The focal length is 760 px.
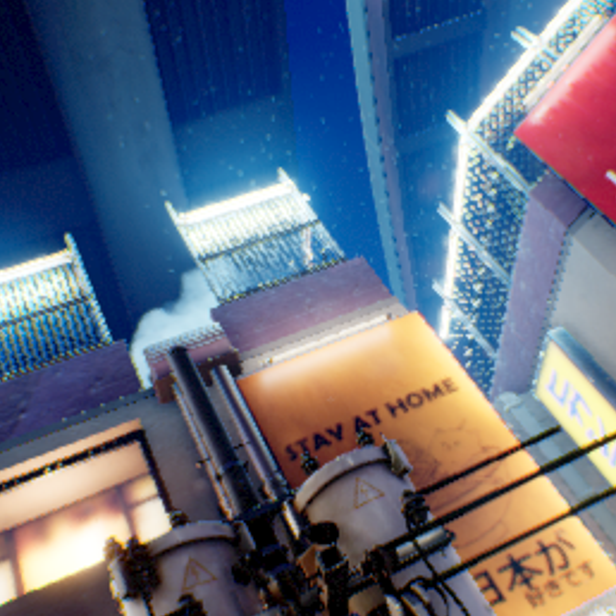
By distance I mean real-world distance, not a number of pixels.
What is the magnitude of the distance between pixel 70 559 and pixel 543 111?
9.51m

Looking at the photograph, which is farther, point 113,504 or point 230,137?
point 230,137

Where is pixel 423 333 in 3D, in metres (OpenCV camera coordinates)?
(1.57, 0.35, 10.02)

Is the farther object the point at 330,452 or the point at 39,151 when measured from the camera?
the point at 39,151

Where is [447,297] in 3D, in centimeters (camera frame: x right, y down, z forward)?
(313, -21, 1660)

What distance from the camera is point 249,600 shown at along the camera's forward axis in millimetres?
4553

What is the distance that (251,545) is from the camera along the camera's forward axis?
4.89 metres

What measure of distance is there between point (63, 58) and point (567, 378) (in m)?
14.5

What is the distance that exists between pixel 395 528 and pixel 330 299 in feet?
20.9

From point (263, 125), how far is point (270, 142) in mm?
720

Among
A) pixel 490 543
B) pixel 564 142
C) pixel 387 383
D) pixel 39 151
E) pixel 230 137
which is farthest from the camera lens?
pixel 230 137

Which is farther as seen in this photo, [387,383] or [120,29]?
[120,29]

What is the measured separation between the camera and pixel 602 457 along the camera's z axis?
39.5ft

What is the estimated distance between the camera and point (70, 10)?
18.9 meters

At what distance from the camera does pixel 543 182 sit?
1204 centimetres

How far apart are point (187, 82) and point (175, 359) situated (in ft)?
58.6

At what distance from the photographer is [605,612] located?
726 cm

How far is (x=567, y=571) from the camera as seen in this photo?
7.63m

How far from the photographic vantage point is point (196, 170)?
24831 millimetres

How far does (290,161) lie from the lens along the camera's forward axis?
26.4 m

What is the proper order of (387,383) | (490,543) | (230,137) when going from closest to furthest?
(490,543)
(387,383)
(230,137)

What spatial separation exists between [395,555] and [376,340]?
6581 millimetres

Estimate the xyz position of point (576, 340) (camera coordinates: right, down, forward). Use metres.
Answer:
(4.43, 0.54, 12.20)
